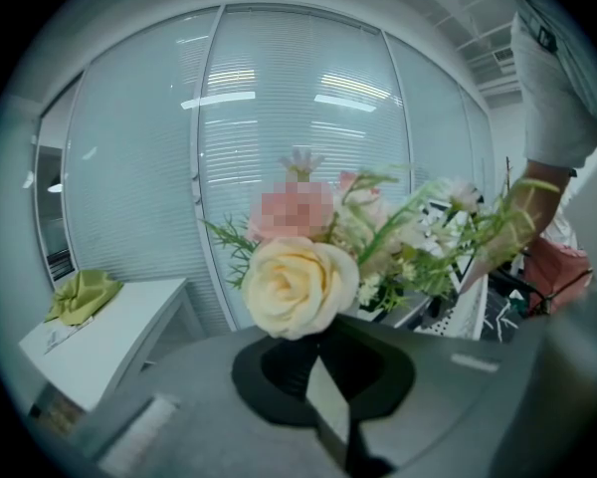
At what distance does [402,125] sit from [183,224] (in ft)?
4.153

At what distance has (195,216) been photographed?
1.854 ft

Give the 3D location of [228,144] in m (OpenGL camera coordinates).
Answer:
(-0.298, 0.391, -0.542)

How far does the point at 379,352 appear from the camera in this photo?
6.2cm

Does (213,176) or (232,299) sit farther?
(232,299)

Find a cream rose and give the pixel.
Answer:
[298, 285]

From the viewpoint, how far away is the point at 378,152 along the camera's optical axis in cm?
66.3

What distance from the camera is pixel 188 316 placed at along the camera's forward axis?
1.840 ft

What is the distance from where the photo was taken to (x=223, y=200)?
1.951 ft

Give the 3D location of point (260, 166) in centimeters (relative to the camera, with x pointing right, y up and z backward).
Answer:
(-16.4, 30.4, -59.1)

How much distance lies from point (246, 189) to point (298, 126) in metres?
0.359

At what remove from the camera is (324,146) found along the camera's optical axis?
615 millimetres

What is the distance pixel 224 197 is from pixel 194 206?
13.1 cm

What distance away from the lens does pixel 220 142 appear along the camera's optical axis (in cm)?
53.3

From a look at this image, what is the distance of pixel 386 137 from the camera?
2.128 feet

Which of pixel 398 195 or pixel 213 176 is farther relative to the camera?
pixel 398 195

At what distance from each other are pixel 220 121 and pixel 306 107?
38.6cm

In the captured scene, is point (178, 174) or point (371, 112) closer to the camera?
point (178, 174)
